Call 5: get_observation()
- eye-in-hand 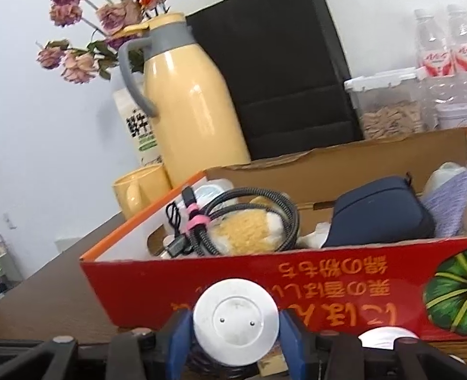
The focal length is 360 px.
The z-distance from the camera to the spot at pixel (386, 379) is 8.0 centimeters.
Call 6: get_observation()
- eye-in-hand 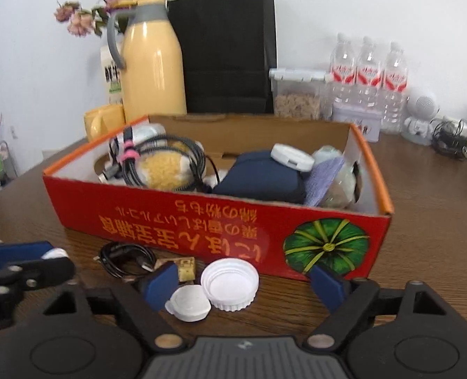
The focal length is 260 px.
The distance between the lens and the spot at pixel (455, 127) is 42.8 centimeters.
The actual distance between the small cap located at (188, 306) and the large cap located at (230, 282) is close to 3.5 centimeters.
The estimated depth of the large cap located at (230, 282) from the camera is 17.8 centimeters.
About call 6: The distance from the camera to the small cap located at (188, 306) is 16.2 centimeters.
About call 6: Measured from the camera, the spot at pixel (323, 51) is 54.1 centimeters away.
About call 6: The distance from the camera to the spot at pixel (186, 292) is 17.2 centimeters.
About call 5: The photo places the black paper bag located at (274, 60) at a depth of 58.9 centimeters.
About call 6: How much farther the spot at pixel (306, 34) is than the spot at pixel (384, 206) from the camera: 38.4 centimeters.
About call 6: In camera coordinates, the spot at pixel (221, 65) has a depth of 54.2 centimeters.
